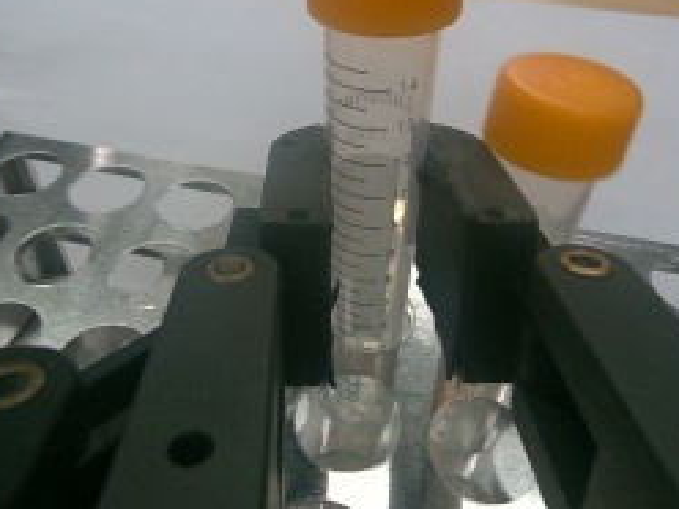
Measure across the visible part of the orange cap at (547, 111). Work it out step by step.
Physical span ≈ 1.9 cm
Endpoints: (495, 94), (627, 138)
Apparent span = √((627 - 495)² + (138 - 94)²) = 139 px
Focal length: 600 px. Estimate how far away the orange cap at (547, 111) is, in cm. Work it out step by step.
Distance = focal length · physical span / apparent span = 600 · 1.9 / 139 = 8.2 cm
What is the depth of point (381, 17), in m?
0.073
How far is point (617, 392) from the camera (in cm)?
5.3
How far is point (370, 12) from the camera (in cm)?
7.2
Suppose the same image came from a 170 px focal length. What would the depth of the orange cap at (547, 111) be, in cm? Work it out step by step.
Distance = focal length · physical span / apparent span = 170 · 1.9 / 139 = 2.3 cm
